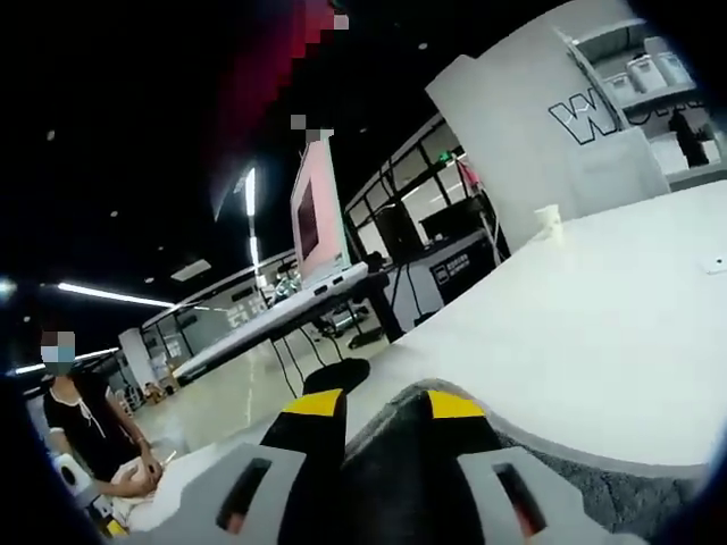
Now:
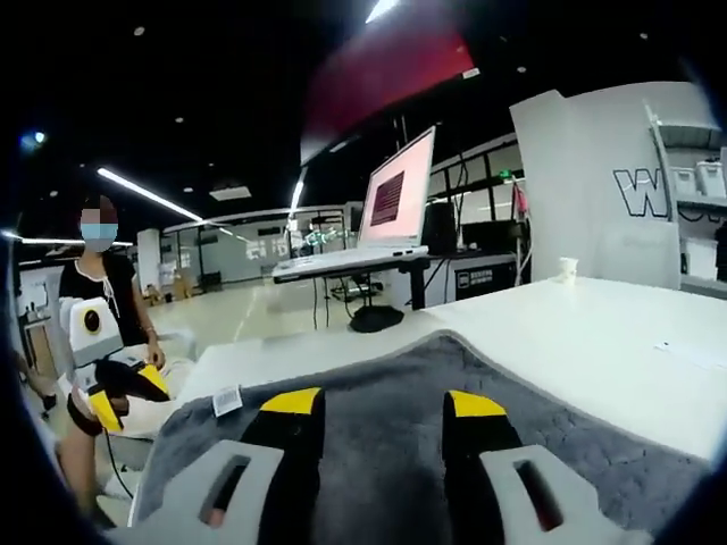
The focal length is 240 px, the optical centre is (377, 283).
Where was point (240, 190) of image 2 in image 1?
[198, 264]
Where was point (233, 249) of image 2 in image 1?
[215, 322]
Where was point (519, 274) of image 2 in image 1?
[495, 247]
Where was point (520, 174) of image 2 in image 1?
[460, 150]
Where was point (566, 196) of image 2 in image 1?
[511, 152]
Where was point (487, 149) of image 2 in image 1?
[419, 138]
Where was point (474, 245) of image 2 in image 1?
[439, 236]
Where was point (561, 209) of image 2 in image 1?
[512, 166]
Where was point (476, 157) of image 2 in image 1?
[411, 151]
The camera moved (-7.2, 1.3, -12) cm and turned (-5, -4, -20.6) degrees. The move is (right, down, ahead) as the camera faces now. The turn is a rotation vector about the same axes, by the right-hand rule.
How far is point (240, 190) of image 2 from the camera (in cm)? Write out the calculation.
Same point in image 1: (198, 264)
Lens distortion: too large to triangulate
Depth by eye ≈ 422.7 cm
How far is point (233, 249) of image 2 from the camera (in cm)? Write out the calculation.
Same point in image 1: (215, 322)
Lens distortion: too large to triangulate
Depth by eye ≈ 528.3 cm
